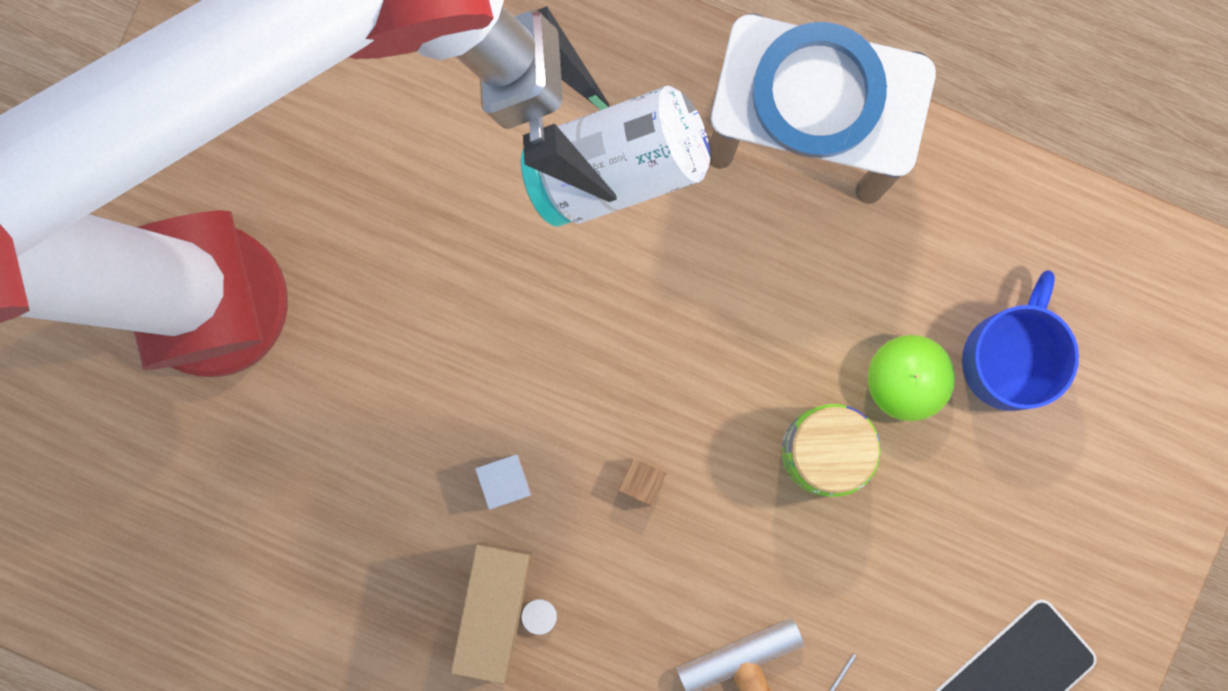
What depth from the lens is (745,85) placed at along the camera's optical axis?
81.37 inches

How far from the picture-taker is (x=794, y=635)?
7.280 feet

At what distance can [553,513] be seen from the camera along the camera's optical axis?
225.0 centimetres

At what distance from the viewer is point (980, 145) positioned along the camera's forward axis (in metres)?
2.27

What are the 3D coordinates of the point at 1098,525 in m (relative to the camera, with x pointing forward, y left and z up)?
(2.250, -0.425, -0.158)

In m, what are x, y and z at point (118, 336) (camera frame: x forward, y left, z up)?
(2.258, 0.436, 0.008)

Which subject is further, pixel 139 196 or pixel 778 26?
pixel 139 196

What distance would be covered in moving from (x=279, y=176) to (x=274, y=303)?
120 millimetres

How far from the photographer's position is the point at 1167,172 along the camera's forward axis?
3040mm

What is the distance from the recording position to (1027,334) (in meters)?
2.25

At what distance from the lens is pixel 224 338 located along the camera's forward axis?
6.820ft

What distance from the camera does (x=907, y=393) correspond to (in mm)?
2189

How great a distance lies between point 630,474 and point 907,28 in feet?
3.34

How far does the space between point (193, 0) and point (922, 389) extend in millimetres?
727

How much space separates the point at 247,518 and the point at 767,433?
0.46 m

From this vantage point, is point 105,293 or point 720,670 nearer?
point 105,293

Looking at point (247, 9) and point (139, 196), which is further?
point (139, 196)

